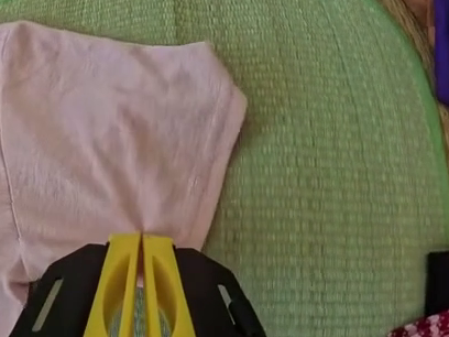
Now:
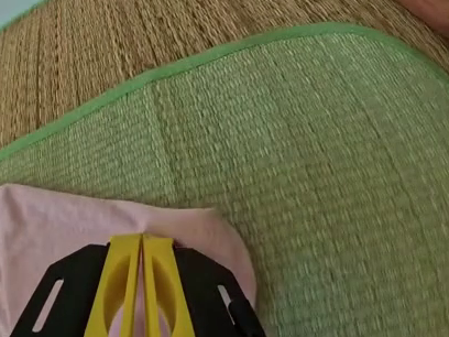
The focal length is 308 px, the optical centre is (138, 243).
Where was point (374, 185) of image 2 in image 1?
[327, 75]
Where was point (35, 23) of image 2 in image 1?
out of view
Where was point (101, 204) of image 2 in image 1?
[108, 37]
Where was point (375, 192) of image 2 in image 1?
[327, 79]
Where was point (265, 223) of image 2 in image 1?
[240, 74]
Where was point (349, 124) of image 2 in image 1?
[319, 35]
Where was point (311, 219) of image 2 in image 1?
[276, 81]
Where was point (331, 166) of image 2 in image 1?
[298, 54]
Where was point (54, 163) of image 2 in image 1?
[68, 5]
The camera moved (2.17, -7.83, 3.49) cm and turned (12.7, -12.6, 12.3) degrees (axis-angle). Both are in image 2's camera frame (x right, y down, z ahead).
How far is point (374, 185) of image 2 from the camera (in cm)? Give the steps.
Match in image 1: (327, 75)
Lens distortion: too large to triangulate
Depth ≈ 13.1 cm
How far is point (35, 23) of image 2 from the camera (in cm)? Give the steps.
Match in image 1: out of view, so can't triangulate
Depth ≈ 31.3 cm
